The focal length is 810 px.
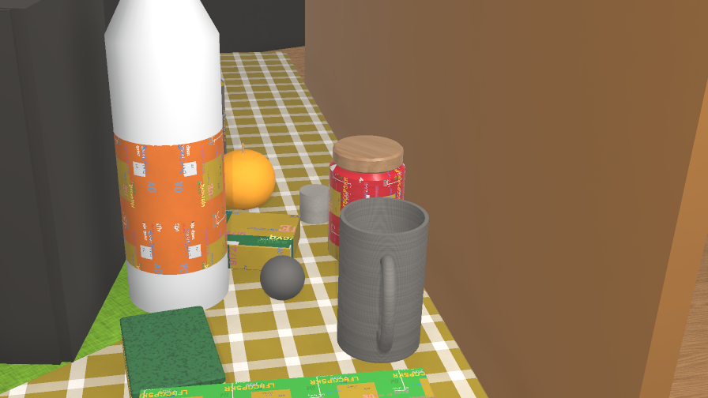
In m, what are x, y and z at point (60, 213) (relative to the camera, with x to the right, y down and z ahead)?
(-0.214, 0.011, 0.589)

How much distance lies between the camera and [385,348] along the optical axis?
0.595 meters

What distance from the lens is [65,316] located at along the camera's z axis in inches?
23.95

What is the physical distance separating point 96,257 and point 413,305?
0.271 meters

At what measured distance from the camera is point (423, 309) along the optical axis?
71.2 cm

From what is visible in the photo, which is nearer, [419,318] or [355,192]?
[419,318]

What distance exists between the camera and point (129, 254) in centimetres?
68.5

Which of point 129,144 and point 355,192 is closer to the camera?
point 129,144

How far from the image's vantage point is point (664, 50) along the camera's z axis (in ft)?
1.394

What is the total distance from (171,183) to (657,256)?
0.371 m

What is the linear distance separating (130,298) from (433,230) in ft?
1.019

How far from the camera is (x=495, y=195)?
666 millimetres

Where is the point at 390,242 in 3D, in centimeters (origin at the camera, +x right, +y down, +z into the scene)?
(2.7, 3.2, 59.3)

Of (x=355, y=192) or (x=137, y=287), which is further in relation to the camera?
(x=355, y=192)

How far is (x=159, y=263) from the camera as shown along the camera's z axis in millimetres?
669

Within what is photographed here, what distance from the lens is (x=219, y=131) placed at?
0.659m

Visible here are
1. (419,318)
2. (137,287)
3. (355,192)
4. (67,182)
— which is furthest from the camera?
(355,192)

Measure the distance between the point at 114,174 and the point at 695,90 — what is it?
1.672ft

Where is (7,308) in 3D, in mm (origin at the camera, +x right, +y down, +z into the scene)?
(-258, 82, 601)

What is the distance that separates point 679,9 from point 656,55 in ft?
0.098

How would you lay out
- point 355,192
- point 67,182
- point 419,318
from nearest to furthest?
1. point 67,182
2. point 419,318
3. point 355,192

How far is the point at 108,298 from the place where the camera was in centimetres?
71.1

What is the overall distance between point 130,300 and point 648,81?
1.552 feet
